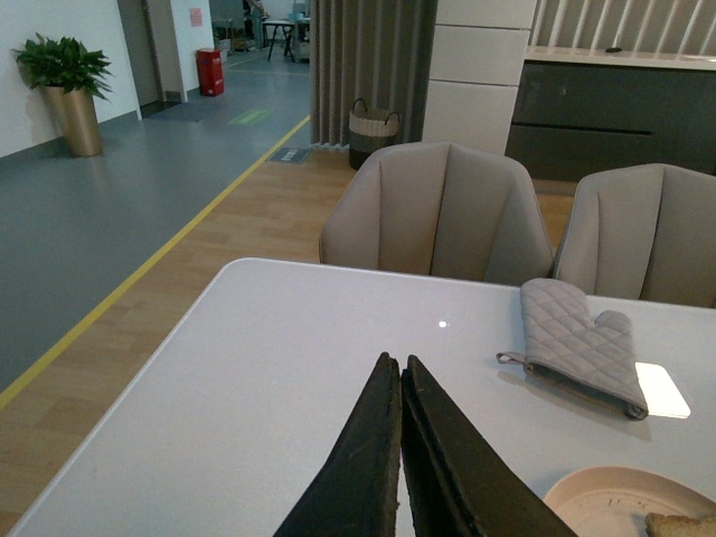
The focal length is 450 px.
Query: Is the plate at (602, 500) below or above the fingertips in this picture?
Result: below
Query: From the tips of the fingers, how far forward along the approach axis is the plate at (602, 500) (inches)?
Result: about 7.3 in
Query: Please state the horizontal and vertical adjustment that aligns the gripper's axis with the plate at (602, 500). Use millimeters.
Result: 232 mm to the right, 338 mm down
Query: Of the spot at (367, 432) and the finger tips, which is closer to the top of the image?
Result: the finger tips
